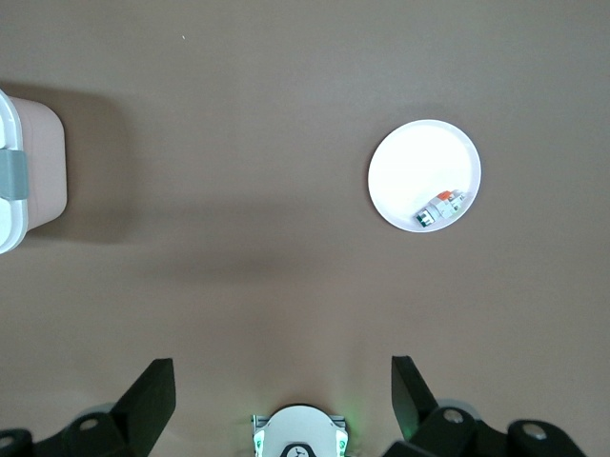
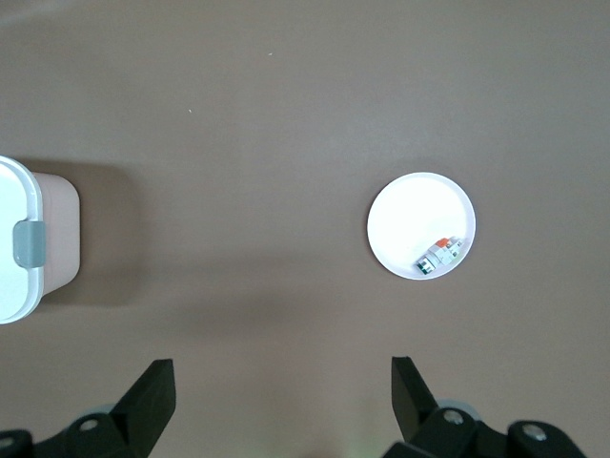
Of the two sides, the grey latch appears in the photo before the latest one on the left.
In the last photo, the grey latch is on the left.
